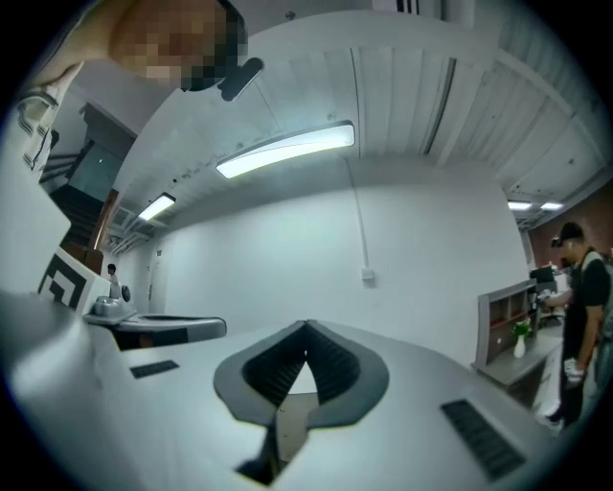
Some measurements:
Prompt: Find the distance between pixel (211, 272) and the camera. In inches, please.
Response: 61.6 in.

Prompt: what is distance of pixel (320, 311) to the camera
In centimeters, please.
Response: 113.0 cm.

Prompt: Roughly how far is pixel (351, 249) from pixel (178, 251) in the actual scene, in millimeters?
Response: 2562 mm.

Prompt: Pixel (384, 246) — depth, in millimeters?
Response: 1132 mm.

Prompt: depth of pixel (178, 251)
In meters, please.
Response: 1.906 m.

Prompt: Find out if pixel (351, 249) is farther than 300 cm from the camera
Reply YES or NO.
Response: NO.

